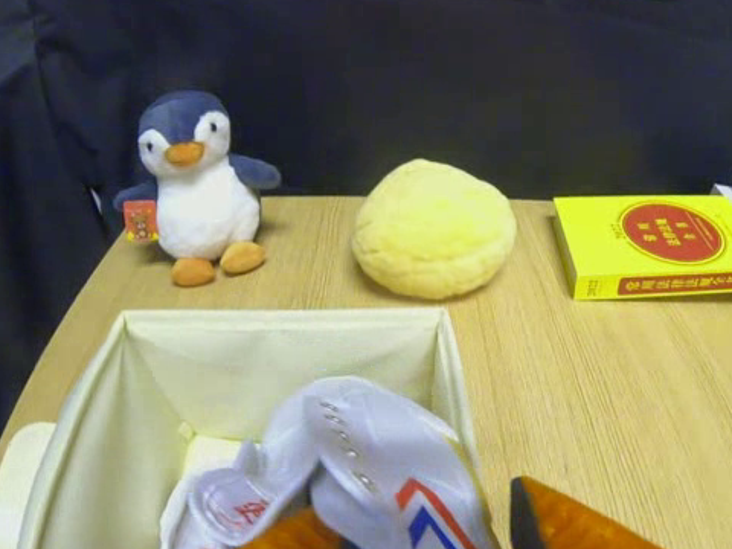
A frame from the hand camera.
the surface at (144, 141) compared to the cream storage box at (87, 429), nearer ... the cream storage box at (87, 429)
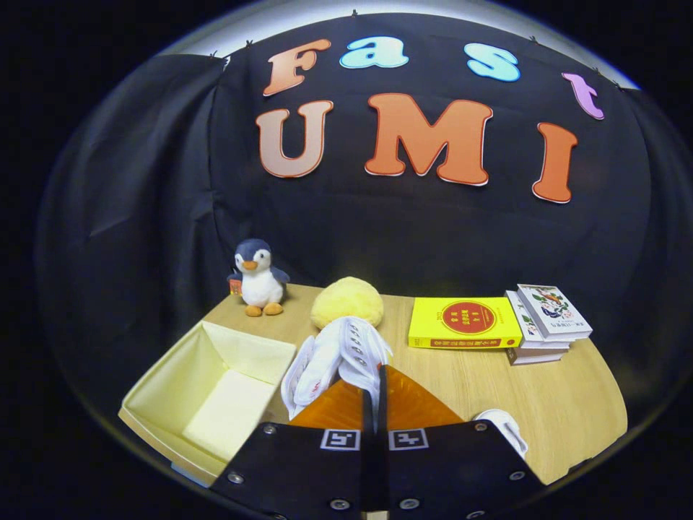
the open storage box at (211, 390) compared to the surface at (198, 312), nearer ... the open storage box at (211, 390)
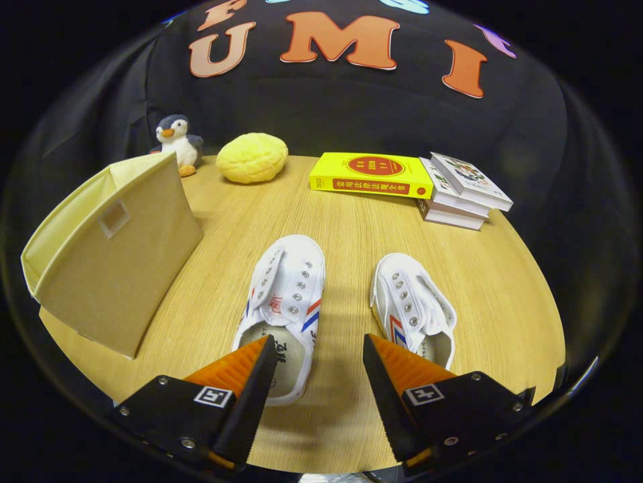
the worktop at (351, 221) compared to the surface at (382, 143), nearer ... the worktop at (351, 221)
